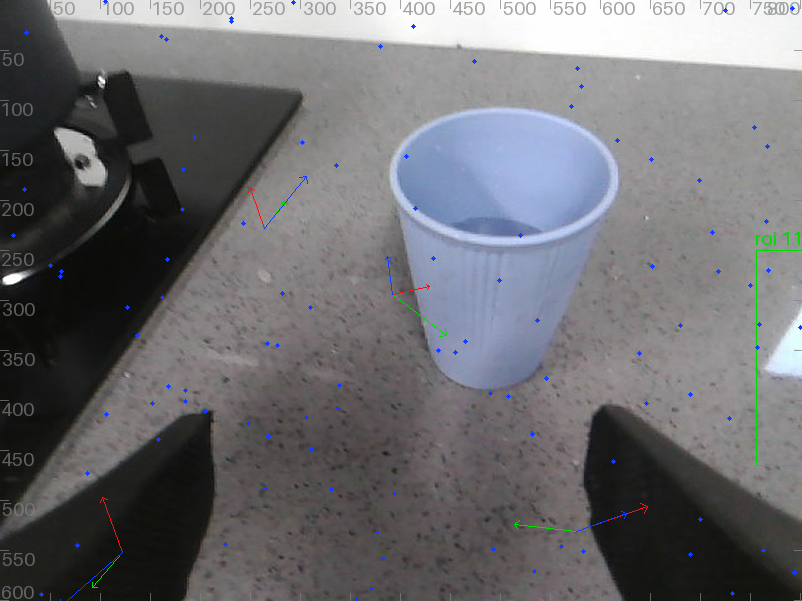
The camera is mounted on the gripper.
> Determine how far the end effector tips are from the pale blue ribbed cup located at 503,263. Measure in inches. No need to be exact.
around 4 inches
